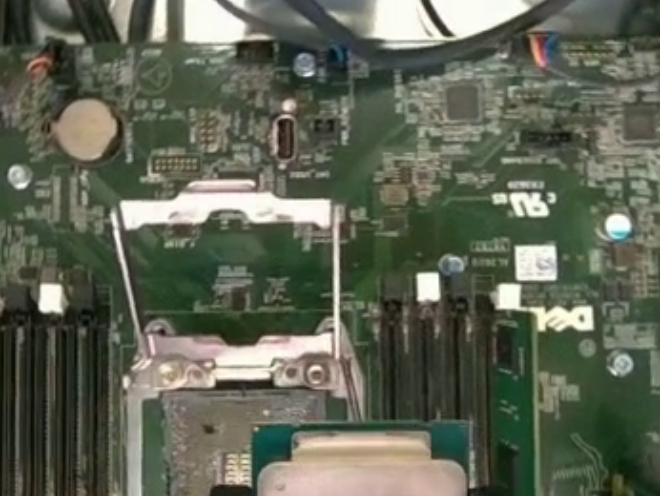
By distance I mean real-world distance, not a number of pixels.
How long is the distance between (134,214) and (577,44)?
156 millimetres

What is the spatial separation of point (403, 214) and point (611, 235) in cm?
6.6

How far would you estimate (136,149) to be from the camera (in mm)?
247

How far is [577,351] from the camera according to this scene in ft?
0.804

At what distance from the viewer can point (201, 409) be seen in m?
0.240

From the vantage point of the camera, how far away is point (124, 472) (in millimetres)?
242

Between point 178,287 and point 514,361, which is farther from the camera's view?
point 178,287

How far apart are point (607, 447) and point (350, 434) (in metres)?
0.121

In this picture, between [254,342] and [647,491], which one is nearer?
[647,491]

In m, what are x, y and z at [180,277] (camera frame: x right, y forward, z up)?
(-0.048, 0.245, -0.009)

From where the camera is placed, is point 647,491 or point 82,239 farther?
point 82,239

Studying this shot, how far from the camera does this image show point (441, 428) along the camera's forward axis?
0.533 ft

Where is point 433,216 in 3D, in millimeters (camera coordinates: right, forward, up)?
(34, 246, 10)

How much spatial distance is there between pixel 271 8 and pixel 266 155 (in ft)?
0.184

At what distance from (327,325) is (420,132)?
0.228ft

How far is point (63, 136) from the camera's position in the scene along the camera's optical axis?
0.242 m

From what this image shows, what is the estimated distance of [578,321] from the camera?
0.245 metres

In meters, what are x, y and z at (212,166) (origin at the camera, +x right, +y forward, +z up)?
(-0.038, 0.247, 0.027)

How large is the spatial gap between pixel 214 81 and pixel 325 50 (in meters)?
0.038

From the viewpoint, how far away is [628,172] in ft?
0.811

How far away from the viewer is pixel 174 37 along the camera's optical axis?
0.861 ft
